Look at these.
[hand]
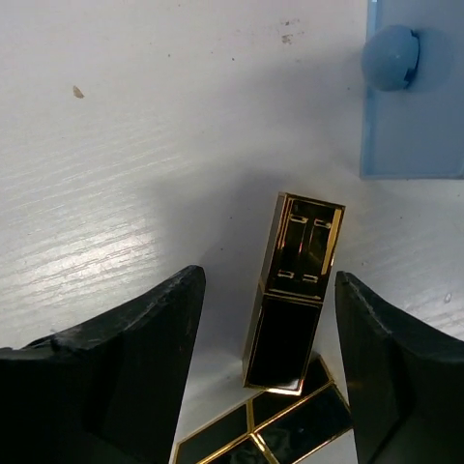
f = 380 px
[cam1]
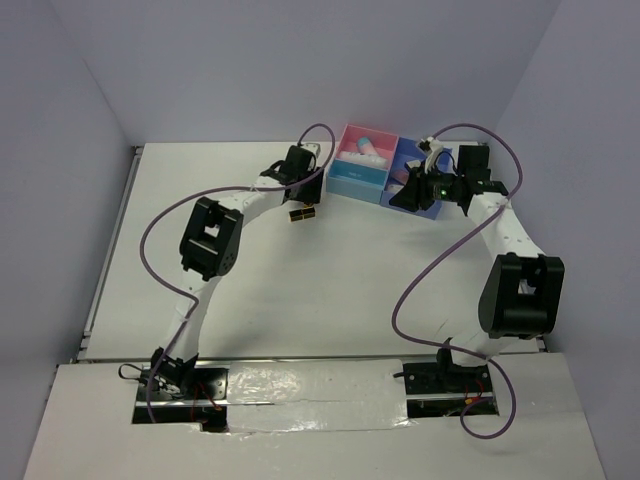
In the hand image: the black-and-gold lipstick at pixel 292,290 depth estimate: 0.138 meters
